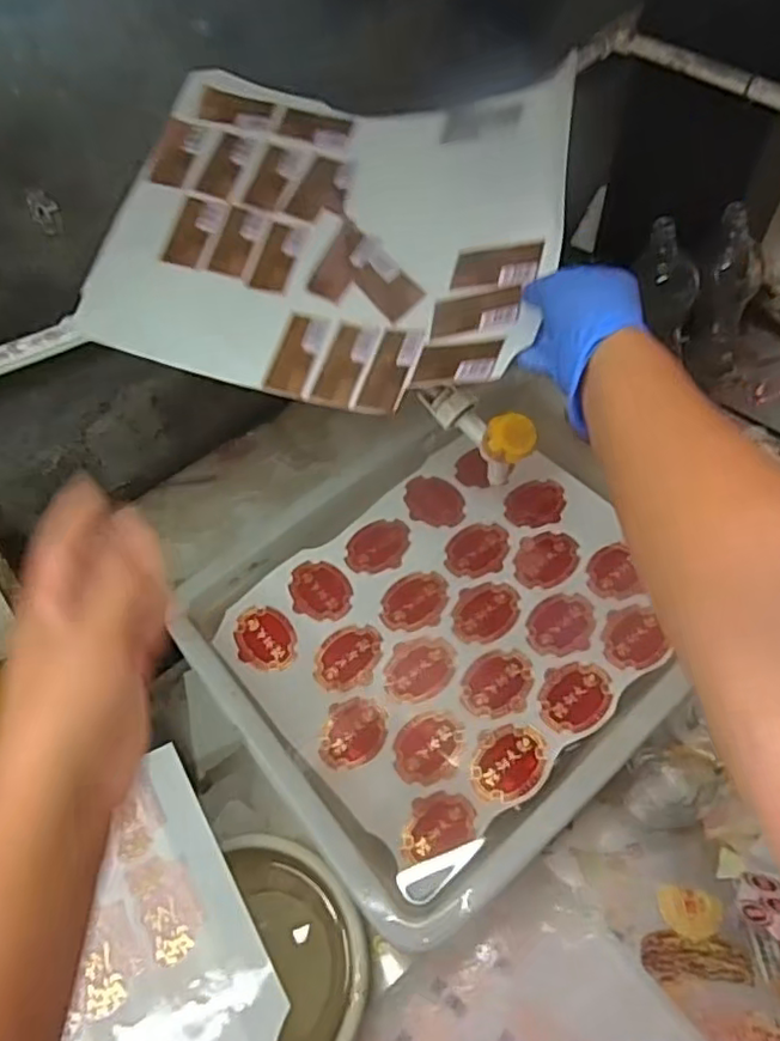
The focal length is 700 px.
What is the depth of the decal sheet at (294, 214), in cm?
57.2
